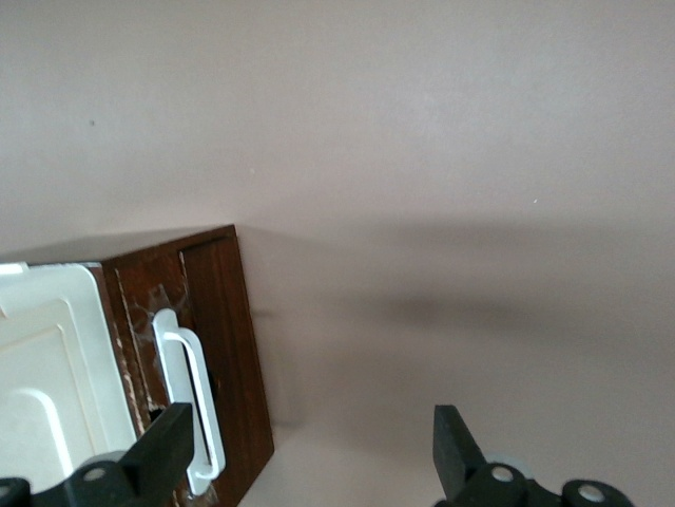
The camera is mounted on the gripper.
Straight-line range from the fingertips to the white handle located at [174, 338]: 287 millimetres.
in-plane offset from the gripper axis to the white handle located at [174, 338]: 152 millimetres to the left, 66 millimetres down.
